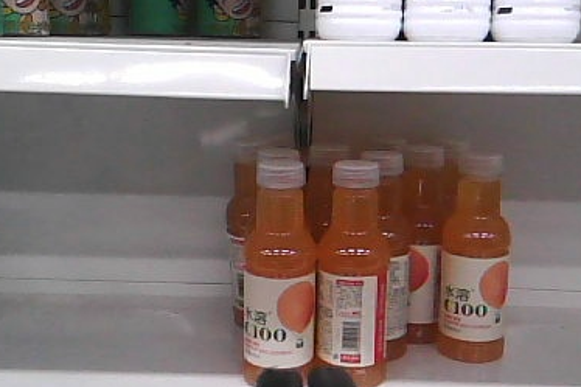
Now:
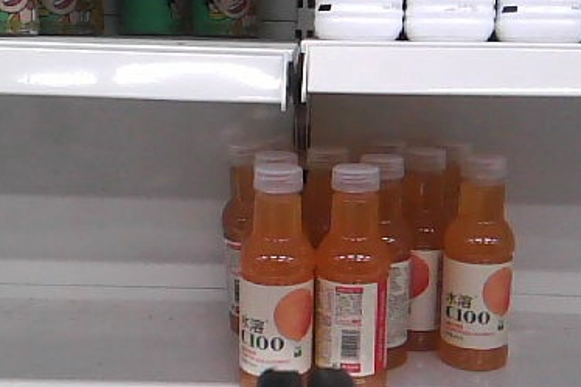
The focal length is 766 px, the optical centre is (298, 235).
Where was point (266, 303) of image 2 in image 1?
[269, 296]
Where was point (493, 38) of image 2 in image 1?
[488, 38]
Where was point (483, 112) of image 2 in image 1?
[481, 111]
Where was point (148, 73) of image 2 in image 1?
[157, 72]
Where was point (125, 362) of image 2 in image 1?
[131, 354]
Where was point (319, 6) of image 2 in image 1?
[320, 8]
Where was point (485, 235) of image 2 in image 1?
[482, 230]
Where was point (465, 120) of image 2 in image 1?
[463, 119]
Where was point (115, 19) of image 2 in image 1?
[122, 20]
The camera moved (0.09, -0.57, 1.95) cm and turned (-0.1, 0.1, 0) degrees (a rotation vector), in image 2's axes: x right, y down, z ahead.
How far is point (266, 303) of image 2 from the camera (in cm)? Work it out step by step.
Same point in image 1: (269, 296)
Lens distortion: small
Without the rotation = (269, 296) rotated by (0.1, -0.1, 0) degrees = (268, 295)
Parallax in y = 295 − 303 = -8 px, too small to triangulate
Depth ≈ 62.2 cm
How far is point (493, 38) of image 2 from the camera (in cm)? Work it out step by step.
Same point in image 1: (488, 38)
Lens distortion: small
Without the rotation = (488, 38) rotated by (0.1, -0.1, 0) degrees = (487, 37)
Parallax in x = 487 − 493 = -6 px, too small to triangulate
Depth ≈ 55.1 cm
